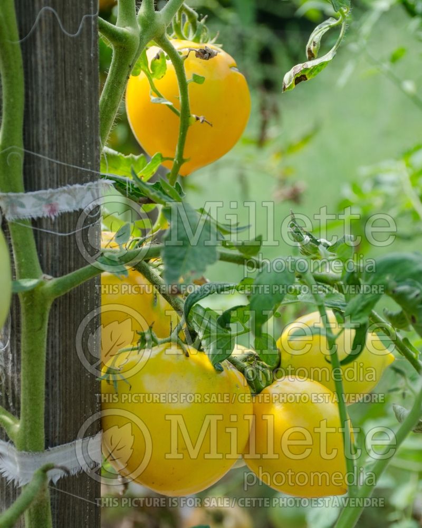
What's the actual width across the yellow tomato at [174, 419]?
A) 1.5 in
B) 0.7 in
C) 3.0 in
C
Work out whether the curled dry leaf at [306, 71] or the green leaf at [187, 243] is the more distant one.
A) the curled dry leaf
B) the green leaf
A
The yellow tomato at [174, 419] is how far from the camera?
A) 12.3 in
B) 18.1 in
B
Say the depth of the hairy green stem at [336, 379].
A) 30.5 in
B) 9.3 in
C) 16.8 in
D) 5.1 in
C
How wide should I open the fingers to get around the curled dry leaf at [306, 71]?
0.4 in
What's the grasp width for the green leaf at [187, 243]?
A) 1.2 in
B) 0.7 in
A
